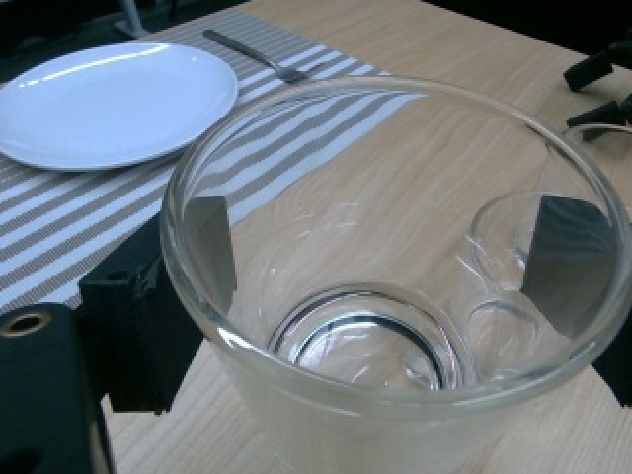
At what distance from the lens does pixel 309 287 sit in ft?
0.492

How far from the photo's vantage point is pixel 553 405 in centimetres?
20.9

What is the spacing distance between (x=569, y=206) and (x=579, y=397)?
0.567 ft

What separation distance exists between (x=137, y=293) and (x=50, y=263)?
253 mm

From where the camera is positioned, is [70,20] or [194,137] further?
[70,20]

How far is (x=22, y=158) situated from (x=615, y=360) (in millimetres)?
382

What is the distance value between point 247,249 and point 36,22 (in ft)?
7.938

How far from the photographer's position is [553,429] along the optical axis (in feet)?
0.661

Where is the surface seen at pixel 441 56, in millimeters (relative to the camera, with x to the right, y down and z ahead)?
(141, -203, 470)

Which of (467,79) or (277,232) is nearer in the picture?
(277,232)

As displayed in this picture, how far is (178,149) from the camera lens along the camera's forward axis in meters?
0.360

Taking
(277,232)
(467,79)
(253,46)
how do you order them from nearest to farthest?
(277,232), (467,79), (253,46)

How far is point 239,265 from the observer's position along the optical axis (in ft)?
0.388

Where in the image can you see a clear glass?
(401, 297)

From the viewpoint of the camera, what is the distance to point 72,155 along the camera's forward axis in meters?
0.347

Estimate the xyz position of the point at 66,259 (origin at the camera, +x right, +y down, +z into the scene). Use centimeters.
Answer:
(-15.8, 1.4, 28.7)

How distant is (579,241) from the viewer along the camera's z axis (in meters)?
0.085

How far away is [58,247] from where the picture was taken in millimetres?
293
